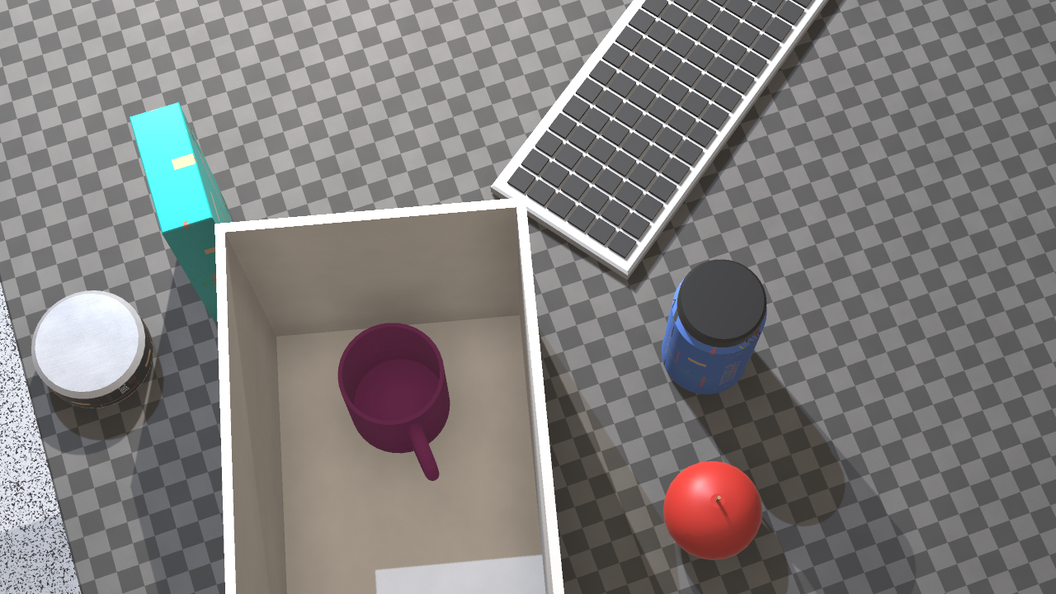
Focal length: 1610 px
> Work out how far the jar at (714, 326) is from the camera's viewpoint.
1.104 metres
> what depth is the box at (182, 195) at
1.076 metres
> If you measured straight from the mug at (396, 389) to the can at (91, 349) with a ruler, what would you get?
0.228 metres
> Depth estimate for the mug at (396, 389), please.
1.215 metres
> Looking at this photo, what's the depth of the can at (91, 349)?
1.198 metres
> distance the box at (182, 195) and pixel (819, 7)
0.553 metres
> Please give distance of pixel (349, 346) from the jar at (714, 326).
0.258 metres
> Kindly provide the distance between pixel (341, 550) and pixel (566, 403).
0.201 metres
